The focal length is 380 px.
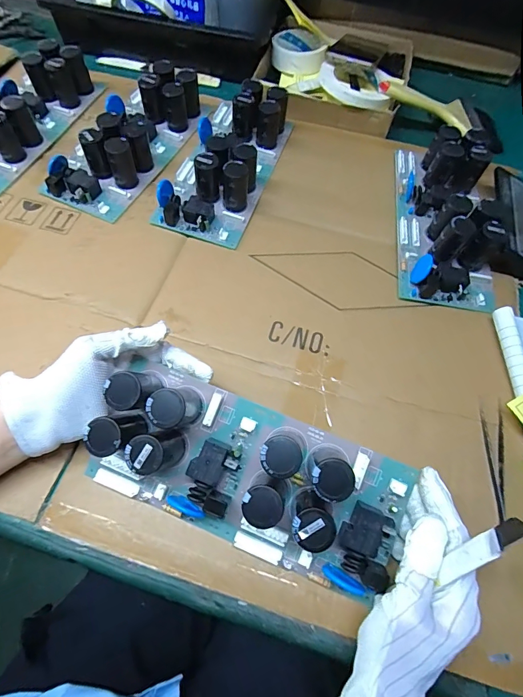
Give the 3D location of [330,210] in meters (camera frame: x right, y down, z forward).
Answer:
(0.092, -0.184, 0.505)

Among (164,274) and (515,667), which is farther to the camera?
(164,274)

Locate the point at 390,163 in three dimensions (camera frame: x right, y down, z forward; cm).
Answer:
(18.2, -26.1, 53.7)

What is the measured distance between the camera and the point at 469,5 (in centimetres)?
65.3

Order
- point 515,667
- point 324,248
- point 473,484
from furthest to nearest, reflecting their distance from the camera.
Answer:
point 324,248 → point 473,484 → point 515,667

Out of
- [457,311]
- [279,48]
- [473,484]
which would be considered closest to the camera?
[473,484]

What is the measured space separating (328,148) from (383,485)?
0.472m

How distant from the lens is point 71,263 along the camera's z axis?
437 mm

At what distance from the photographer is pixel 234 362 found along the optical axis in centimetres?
39.0

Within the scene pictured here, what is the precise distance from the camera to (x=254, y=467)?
318mm

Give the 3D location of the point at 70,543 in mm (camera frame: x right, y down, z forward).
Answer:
(-158, 161, 315)

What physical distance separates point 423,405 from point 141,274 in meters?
0.335

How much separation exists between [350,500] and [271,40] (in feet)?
2.251

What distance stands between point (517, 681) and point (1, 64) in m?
0.978

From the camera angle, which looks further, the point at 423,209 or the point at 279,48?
the point at 279,48

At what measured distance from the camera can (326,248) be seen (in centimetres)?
47.2

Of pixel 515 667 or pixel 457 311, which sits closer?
pixel 515 667

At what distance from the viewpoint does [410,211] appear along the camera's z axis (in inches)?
19.33

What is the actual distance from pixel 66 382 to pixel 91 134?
33.2cm

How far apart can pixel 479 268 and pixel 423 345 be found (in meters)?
0.137

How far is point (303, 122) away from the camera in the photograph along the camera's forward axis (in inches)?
22.23

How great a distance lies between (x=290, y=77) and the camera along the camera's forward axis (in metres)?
0.613

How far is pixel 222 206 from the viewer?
1.590ft
